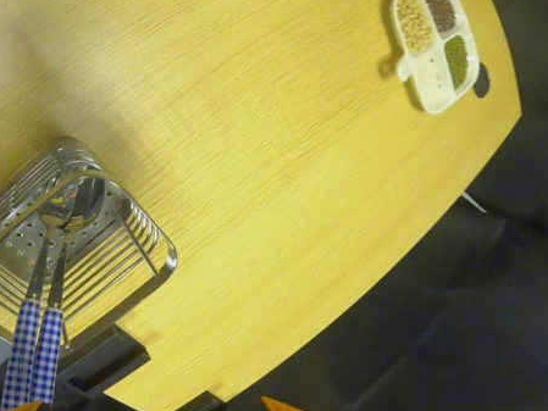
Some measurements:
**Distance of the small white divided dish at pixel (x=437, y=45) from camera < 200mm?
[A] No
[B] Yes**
A

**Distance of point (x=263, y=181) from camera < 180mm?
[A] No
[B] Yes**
A

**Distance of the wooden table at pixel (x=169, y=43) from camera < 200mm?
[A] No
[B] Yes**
A

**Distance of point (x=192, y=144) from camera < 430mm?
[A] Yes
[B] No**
A

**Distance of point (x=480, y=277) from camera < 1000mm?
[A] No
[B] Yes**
B

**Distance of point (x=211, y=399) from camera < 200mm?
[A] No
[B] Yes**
A

